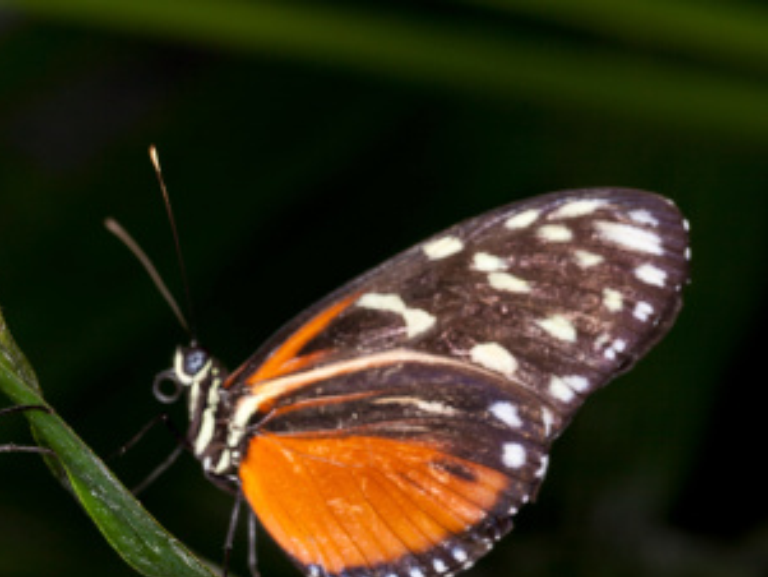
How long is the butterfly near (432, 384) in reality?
1.8 inches
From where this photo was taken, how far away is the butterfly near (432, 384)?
7.1 inches
